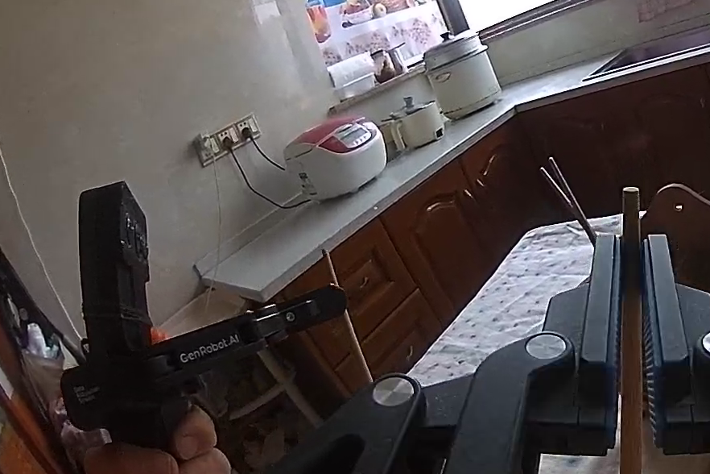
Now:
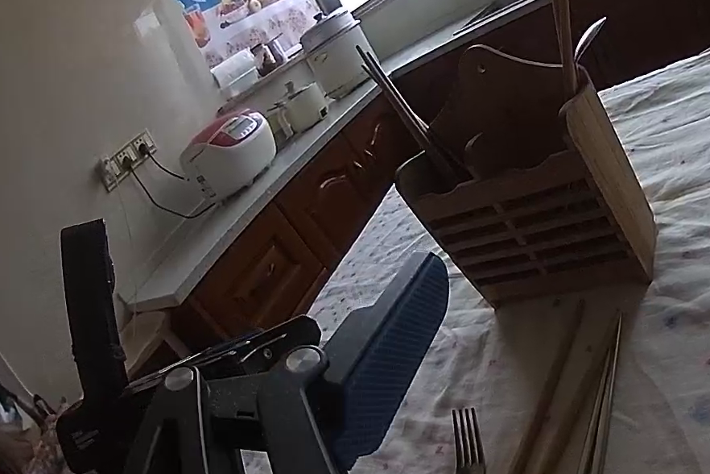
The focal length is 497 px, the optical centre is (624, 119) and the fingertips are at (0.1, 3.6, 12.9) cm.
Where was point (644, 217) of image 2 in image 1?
out of view
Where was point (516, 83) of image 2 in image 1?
[708, 228]
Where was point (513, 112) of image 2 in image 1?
[702, 244]
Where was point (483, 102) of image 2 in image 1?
[674, 236]
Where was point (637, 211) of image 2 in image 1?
out of view
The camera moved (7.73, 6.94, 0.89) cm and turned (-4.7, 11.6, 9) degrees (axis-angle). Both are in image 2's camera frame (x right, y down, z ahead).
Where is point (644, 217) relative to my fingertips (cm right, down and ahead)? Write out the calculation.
Same point in image 1: out of view, so can't triangulate
Depth ≈ 36.4 cm
Right of the camera = (x - centre x) * depth / focal length = (644 - 624) * 36.4 / 497 = 1.5 cm
Down from the camera = (y - centre y) * depth / focal length = (217 - 119) * 36.4 / 497 = 7.2 cm
From the fingertips = (right, down, depth) - fingertips = (1.5, 7.2, 36.4) - (0.1, 3.6, 12.9) = (1.4, 3.6, 23.5) cm
Between the fingers? no
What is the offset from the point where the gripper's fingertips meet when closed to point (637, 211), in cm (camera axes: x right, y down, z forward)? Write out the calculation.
Same point in image 1: out of view, so can't triangulate
Depth ≈ 35.4 cm
Right of the camera = (x - centre x) * depth / focal length = (637 - 624) * 35.4 / 497 = 0.9 cm
Down from the camera = (y - centre y) * depth / focal length = (211 - 119) * 35.4 / 497 = 6.6 cm
From the fingertips = (right, down, depth) - fingertips = (0.9, 6.6, 35.4) - (0.1, 3.6, 12.9) = (0.8, 3.0, 22.5) cm
Between the fingers? no
